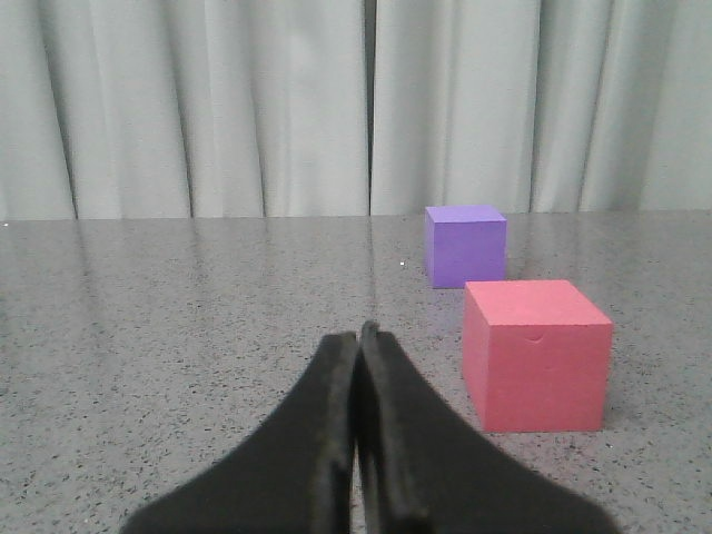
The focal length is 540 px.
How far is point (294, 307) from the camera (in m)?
0.44
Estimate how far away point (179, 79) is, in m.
0.70
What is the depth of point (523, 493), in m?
0.06
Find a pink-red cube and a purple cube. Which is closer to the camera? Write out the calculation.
Pink-red cube: at (535, 352), depth: about 26.7 cm
Purple cube: at (465, 245), depth: about 45.9 cm
Comparison: 26.7 < 45.9
Answer: pink-red cube
